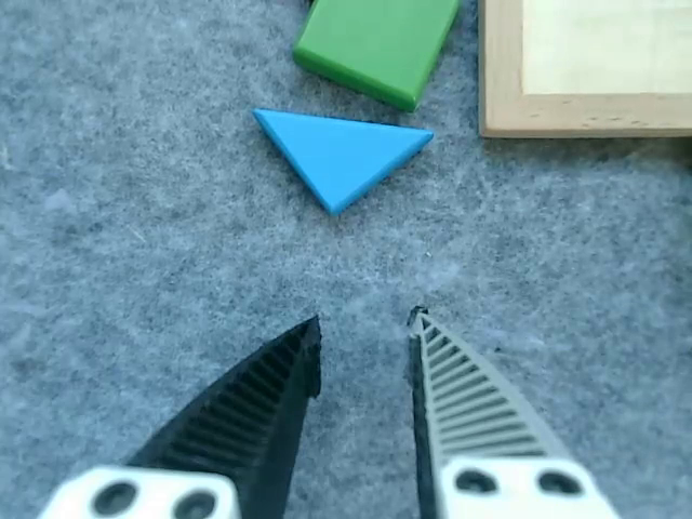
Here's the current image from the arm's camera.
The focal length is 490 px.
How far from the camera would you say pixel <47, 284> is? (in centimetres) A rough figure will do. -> Close to 13 centimetres.
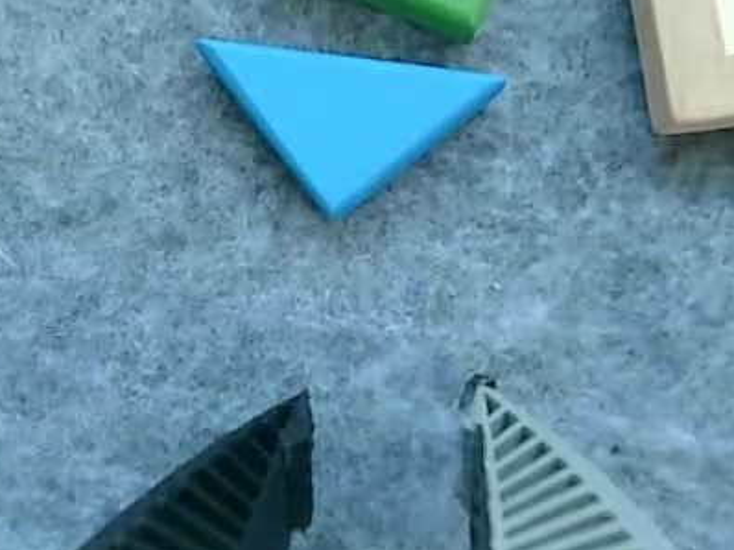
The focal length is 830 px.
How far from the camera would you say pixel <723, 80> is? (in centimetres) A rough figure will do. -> Close to 12 centimetres.
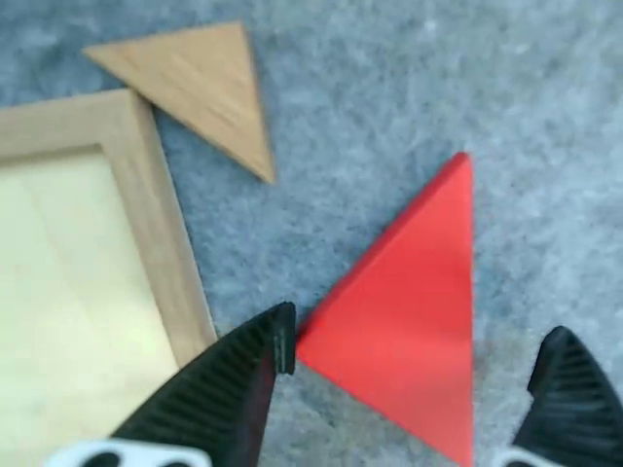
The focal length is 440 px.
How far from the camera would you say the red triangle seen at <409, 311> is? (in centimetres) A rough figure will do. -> Close to 11 centimetres.
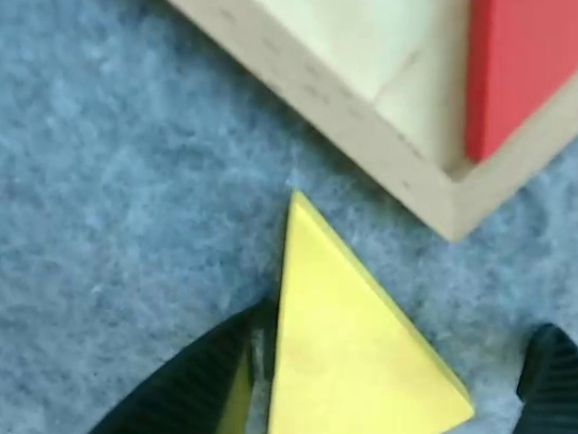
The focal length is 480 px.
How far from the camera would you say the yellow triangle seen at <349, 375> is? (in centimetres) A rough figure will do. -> Close to 11 centimetres.
